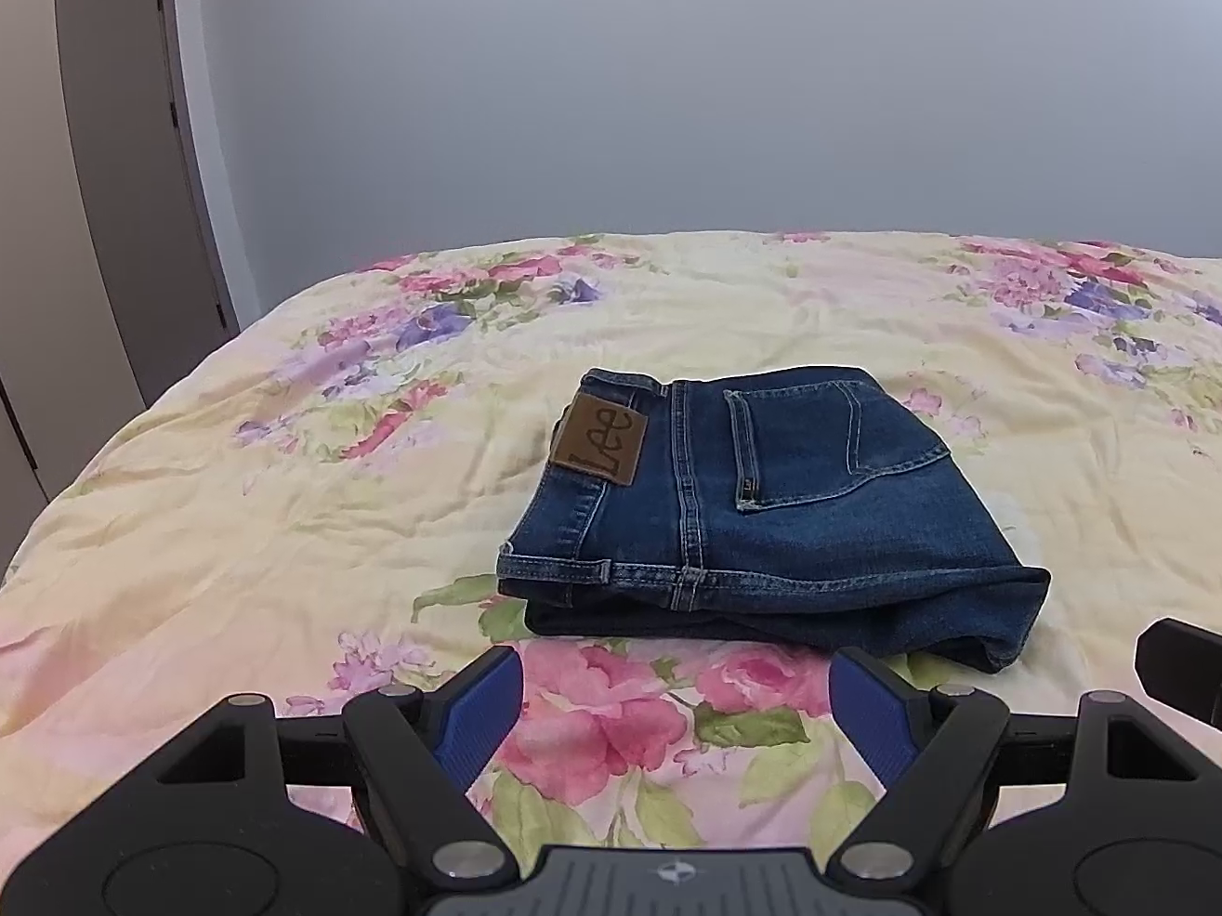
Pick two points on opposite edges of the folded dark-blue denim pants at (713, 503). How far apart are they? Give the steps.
Actual size ≈ 26.3 cm
Edges: (536, 489), (998, 527)
Size in pixels = √((998 − 536)² + (527 − 489)²) = 464 px
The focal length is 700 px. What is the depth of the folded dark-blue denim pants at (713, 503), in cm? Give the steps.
Depth = focal length × actual size / size in pixels = 700 × 26.3 / 464 = 39.7 cm
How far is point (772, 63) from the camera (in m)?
1.707
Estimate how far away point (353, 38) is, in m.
1.842
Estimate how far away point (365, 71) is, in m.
1.913
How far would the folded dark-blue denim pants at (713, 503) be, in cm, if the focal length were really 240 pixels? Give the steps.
Depth = focal length × actual size / size in pixels = 240 × 26.3 / 464 = 13.6 cm
